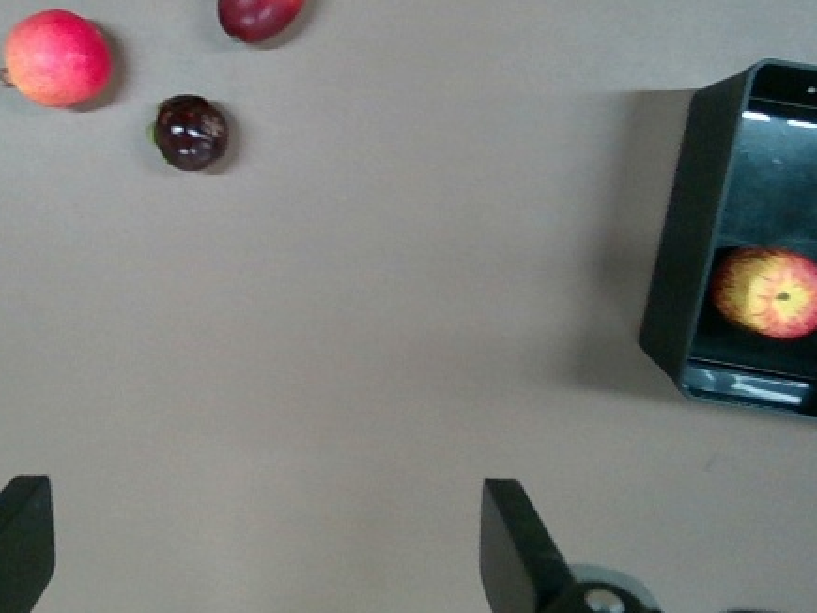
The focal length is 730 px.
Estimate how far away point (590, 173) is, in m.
0.601
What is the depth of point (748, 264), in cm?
54.8
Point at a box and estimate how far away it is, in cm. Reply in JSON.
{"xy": [678, 254], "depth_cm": 55.9}
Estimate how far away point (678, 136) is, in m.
0.593
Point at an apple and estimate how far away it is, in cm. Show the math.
Location: (772, 294)
Edge pixels: (770, 249), (770, 337)
Size in pixels = 337 - 249 = 88 px
True size ≈ 6.6 cm
Distance from the camera = focal length × true size / size in pixels = 730 × 6.6 / 88 = 54.8 cm
